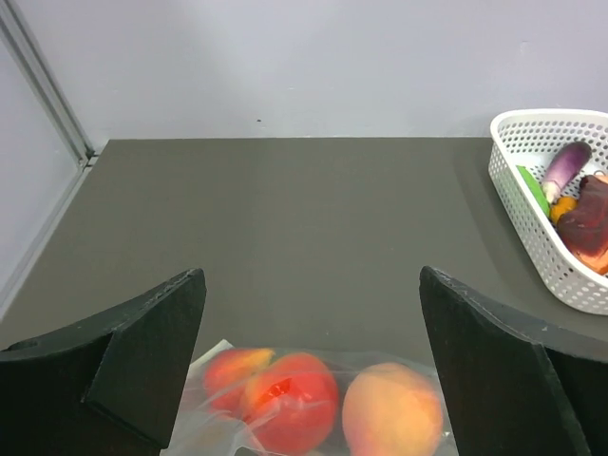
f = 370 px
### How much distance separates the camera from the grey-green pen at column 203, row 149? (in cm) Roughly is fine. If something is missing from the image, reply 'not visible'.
not visible

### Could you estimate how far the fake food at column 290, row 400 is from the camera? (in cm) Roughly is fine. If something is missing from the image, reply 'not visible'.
29

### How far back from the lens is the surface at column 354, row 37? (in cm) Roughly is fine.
57

